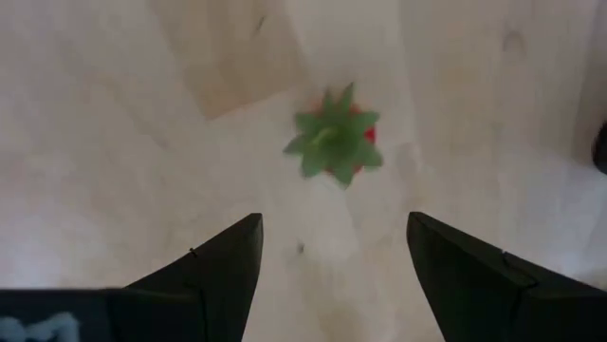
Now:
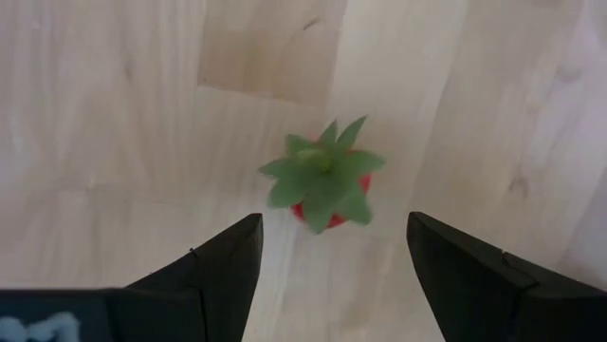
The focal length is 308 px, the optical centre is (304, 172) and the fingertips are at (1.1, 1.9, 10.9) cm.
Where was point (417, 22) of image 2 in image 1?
out of view
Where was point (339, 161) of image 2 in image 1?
[345, 125]
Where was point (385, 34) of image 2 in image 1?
out of view
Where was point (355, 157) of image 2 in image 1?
[357, 119]
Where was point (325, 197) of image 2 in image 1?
[342, 156]
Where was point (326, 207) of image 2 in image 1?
[346, 162]
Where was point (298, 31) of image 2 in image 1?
[254, 33]
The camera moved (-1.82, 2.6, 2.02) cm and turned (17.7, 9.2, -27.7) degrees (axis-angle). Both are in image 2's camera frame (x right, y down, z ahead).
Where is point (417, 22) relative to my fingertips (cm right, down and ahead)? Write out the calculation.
Match in image 1: out of view, so can't triangulate
Estimated depth ~ 11.4 cm
Right of the camera = (x - centre x) * depth / focal length = (417 - 304) * 11.4 / 308 = 4.2 cm
Down from the camera = (y - centre y) * depth / focal length = (22 - 172) * 11.4 / 308 = -5.6 cm
From the fingertips = (right, down, depth) - fingertips = (4.2, -5.6, 11.4) - (1.1, 1.9, 10.9) = (3.1, -7.5, 0.5) cm
Is that point where the fingertips would close? no
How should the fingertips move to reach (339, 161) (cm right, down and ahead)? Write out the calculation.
Match in image 1: (345, 125)
Lens distortion: small
With the camera's turn undone = (345, 125) rotated by (-17.7, -9.2, 27.7) degrees = (291, 230)
Disparity in y = 230 - 161 = 69 px
Pixels from centre = 230 - 172 = 58 px
Depth = (focal length * move down - pixels from centre * move ahead) / disparity = (308 * 2.6 - 58 * 2.02) / 69 = (800.8 - 117.16) / 69 = 683.64 / 69 = 9.9 cm
Right of the camera = (x - centre x) * depth / focal length = (339 - 304) * 9.9 / 308 = 1.1 cm
Down from the camera = (y - centre y) * depth / focal length = (161 - 172) * 9.9 / 308 = -0.4 cm
From the fingertips = (right, down, depth) - fingertips = (1.1, -0.4, 9.9) - (1.1, 1.9, 10.9) = (0.0, -2.3, -1.0) cm
Is that point where the fingertips would close? no
